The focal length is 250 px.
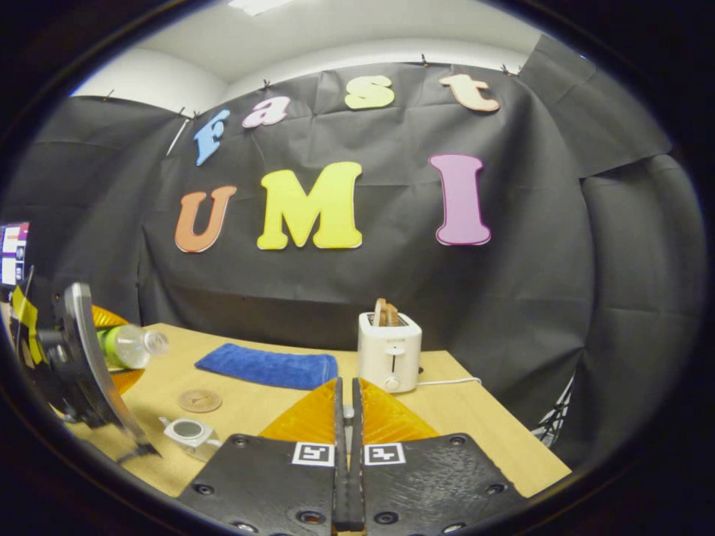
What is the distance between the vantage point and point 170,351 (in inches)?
20.70

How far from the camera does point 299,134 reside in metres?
0.737

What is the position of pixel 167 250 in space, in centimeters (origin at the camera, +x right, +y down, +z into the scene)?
(-81.9, -9.2, 78.9)

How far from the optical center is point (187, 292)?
764 millimetres

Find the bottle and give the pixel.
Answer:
[129, 346]

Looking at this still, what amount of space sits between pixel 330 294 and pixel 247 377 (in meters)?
0.349

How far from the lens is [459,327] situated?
62.7 centimetres

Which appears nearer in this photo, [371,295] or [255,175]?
[371,295]

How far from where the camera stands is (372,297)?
66.0cm

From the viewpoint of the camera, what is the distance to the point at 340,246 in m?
0.683

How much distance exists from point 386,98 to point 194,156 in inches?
35.79

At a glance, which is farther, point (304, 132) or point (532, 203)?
point (304, 132)

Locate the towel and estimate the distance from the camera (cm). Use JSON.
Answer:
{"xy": [269, 366], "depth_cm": 53.0}

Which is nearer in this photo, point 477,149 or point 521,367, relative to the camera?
point 521,367

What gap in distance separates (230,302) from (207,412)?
1.611ft

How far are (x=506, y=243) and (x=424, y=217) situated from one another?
24.5 cm

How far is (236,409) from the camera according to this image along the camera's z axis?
1.098 ft

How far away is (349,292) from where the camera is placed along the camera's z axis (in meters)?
0.672

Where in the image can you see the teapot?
(190, 430)

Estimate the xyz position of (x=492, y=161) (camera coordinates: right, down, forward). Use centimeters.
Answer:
(40.3, -36.0, 56.0)
